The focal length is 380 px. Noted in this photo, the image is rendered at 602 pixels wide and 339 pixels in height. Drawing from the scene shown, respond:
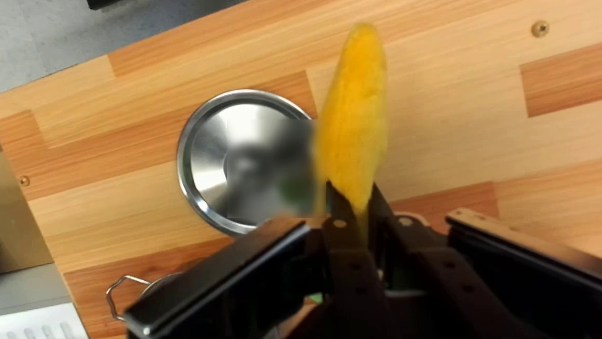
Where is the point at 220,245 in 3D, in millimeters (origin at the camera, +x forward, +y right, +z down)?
(253, -54, 51)

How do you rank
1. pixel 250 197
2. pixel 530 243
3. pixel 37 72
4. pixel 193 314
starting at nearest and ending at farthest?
pixel 193 314 → pixel 530 243 → pixel 250 197 → pixel 37 72

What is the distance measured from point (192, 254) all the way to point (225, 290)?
6.93 inches

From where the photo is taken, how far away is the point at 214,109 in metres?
0.23

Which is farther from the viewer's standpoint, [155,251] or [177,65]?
[155,251]

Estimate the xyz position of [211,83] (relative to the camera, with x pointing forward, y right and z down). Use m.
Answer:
(0.228, -0.054, -0.052)

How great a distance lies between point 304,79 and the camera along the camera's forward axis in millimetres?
221

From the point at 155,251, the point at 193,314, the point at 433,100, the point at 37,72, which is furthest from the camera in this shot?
the point at 37,72

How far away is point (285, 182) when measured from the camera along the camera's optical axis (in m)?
0.23

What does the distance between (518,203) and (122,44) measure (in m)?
0.82

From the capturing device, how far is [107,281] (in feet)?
0.91

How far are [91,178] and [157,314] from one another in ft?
0.67

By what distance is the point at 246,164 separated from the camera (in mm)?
235

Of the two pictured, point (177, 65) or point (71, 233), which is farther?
point (71, 233)

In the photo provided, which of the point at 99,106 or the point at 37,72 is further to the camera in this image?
the point at 37,72

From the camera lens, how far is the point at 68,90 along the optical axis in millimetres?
243

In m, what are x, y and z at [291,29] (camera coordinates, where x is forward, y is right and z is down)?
(0.215, -0.006, -0.079)

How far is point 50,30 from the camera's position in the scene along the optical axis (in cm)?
81.6

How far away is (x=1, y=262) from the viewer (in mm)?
410

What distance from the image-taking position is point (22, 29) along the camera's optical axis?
82.4 centimetres

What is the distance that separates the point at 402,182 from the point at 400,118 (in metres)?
0.04

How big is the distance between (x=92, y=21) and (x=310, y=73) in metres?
0.78

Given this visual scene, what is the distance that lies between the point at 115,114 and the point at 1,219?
0.26 m
